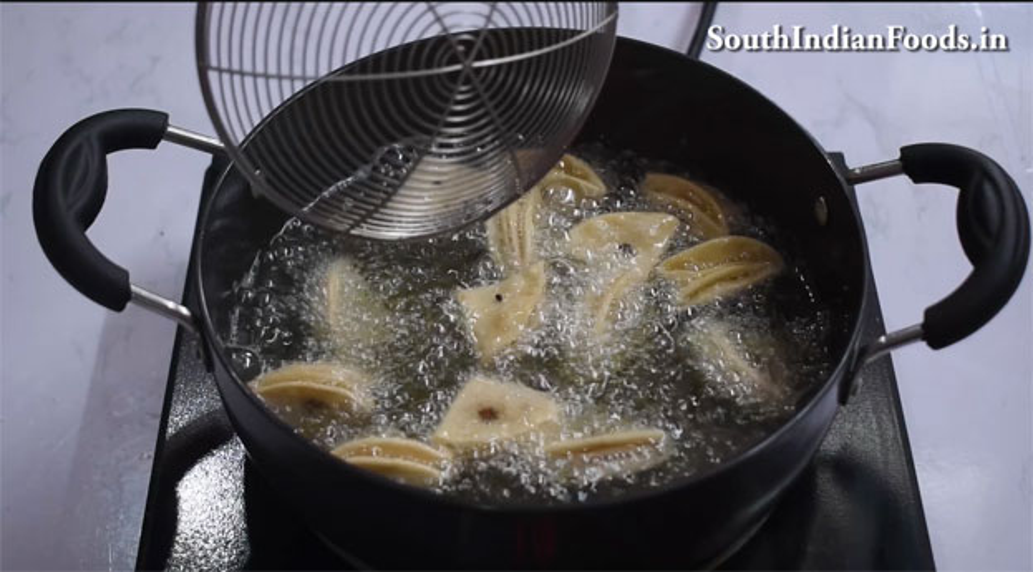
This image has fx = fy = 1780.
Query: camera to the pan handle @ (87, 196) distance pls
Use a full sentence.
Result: The distance from the camera to the pan handle @ (87, 196) comes out to 663mm.
